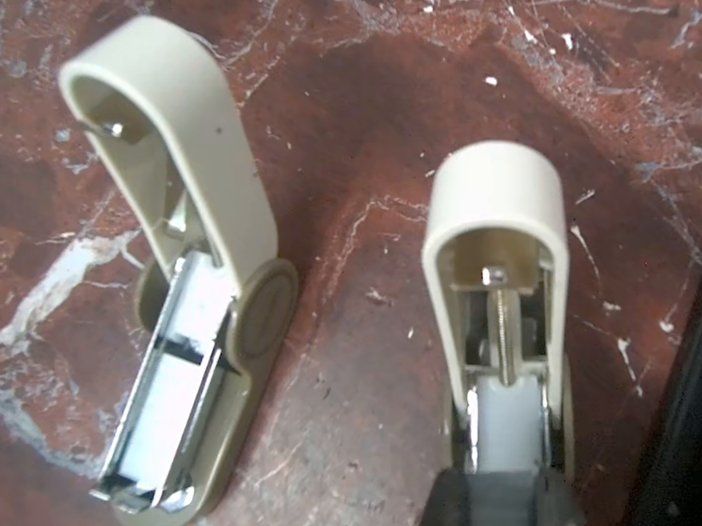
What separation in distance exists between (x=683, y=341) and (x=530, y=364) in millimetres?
53

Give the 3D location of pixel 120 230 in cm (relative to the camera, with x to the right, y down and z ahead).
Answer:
(-6.3, -1.1, 17.9)

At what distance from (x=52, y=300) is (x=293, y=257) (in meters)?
0.069

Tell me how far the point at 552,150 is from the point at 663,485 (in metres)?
0.082

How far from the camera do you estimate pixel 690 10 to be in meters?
0.134

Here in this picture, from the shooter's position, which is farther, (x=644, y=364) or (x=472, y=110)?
(x=472, y=110)

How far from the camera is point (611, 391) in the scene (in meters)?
0.128

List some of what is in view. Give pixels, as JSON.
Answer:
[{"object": "held mini stapler", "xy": [494, 235]}]

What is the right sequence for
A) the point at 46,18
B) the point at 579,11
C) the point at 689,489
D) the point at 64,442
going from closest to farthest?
the point at 689,489 → the point at 579,11 → the point at 64,442 → the point at 46,18

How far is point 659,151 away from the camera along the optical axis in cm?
13.1

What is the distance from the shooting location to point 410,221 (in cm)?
15.1

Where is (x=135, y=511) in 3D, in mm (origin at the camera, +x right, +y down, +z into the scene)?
(-43, 48, 141)

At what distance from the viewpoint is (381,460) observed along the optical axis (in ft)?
0.475

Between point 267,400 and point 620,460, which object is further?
point 267,400

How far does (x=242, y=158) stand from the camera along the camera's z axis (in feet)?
0.385

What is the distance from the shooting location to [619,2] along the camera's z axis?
0.141 m

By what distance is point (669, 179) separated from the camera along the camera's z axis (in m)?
0.130

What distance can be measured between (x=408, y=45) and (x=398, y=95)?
0.052ft
